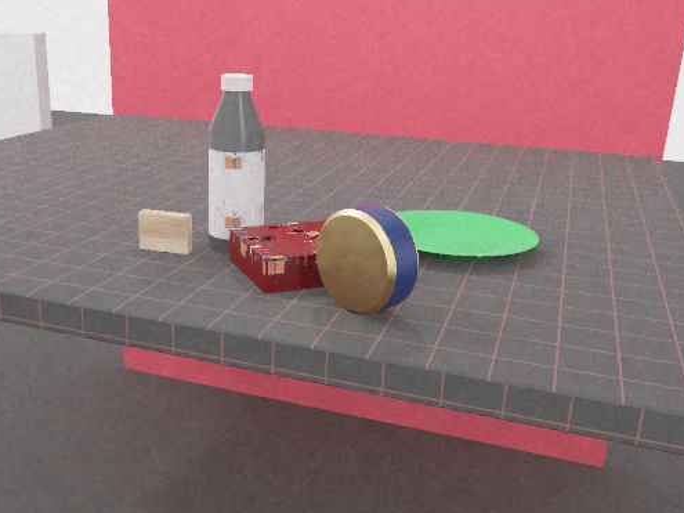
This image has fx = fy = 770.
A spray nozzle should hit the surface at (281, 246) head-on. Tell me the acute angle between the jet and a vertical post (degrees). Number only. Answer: 1
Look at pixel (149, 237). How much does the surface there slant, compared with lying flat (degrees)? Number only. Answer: 90
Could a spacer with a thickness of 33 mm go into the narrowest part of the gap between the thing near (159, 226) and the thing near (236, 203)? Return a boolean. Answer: False
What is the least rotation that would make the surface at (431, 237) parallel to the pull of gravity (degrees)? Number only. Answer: 90
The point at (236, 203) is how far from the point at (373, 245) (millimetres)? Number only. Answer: 198
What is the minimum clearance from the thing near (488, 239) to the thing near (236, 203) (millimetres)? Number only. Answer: 113
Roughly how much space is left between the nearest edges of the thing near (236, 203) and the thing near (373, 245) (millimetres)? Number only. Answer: 126
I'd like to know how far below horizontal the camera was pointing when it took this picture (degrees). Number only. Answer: 18
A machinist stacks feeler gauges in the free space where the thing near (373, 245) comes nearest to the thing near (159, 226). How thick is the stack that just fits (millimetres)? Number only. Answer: 160
